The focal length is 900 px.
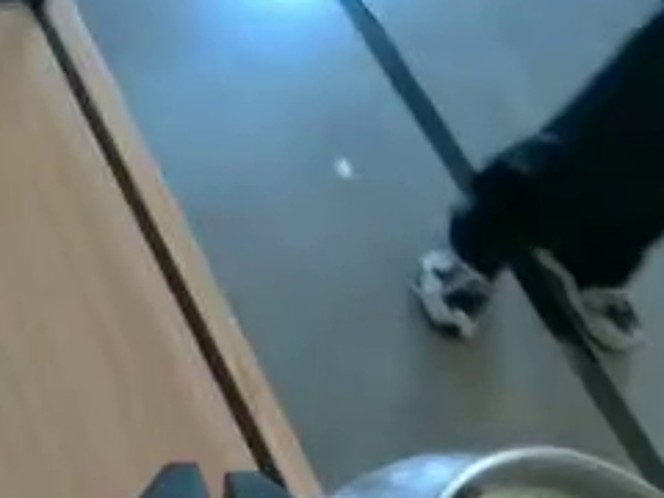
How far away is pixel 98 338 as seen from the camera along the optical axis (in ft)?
0.767

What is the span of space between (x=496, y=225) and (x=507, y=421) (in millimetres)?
328

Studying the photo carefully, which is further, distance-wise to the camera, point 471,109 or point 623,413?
point 471,109

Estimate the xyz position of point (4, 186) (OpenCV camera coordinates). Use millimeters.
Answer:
(-93, -18, 246)

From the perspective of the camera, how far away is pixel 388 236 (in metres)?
1.681

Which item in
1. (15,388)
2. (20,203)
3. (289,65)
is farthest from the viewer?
(289,65)

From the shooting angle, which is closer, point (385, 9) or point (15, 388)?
point (15, 388)

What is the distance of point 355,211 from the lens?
167.7 centimetres

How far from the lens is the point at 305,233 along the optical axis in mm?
1583

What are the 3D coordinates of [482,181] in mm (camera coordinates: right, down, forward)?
(238, -107, 1582)

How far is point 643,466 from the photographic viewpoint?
1.671 m

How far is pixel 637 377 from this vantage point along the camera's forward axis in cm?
180.4

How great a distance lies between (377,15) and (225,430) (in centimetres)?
191.8

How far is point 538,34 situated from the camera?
2.352m

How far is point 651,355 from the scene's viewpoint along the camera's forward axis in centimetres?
186.1

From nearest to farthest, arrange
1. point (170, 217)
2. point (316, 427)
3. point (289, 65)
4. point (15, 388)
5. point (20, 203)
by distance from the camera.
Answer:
1. point (15, 388)
2. point (20, 203)
3. point (170, 217)
4. point (316, 427)
5. point (289, 65)

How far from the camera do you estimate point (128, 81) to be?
5.201ft

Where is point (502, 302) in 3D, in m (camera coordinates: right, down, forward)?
(0.300, 0.103, 1.733)

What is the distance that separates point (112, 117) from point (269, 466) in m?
0.149

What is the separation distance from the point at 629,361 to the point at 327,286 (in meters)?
0.642

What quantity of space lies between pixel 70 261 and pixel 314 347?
1218 millimetres

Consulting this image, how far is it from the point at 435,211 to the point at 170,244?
1.516 meters

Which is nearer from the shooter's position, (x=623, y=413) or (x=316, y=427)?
(x=316, y=427)
